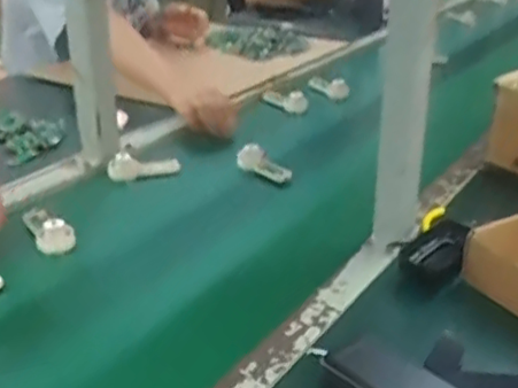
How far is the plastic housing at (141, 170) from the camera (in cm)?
98.4
